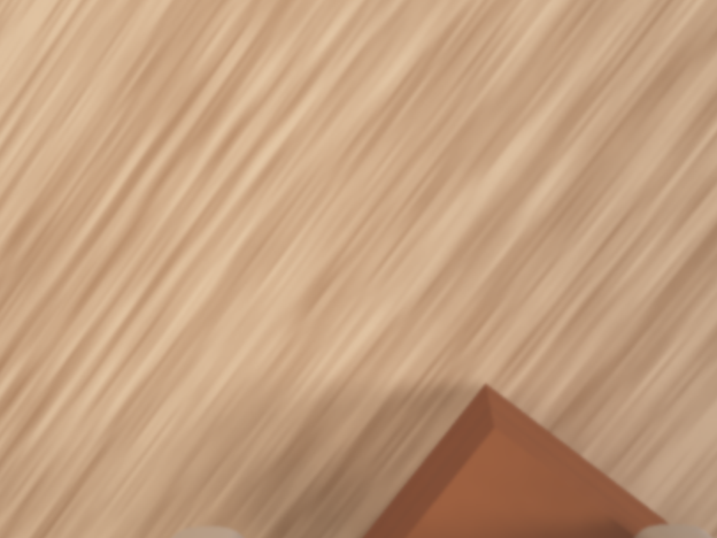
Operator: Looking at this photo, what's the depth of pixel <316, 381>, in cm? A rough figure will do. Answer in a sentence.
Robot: From where the picture was taken, pixel <316, 381> is about 20 centimeters away.
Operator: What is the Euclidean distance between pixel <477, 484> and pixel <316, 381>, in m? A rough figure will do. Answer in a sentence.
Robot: Measured in 3D, the distance from pixel <477, 484> to pixel <316, 381> is 0.06 meters.
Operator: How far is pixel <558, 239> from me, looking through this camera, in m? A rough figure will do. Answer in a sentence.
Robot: Looking through the camera, pixel <558, 239> is about 0.19 meters away.
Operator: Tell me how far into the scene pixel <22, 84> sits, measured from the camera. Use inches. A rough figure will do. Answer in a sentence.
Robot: The depth of pixel <22, 84> is 8 inches.
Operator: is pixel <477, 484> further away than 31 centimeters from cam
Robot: no
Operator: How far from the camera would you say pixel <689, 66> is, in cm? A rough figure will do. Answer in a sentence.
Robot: The camera is separated from pixel <689, 66> by 19 centimeters.
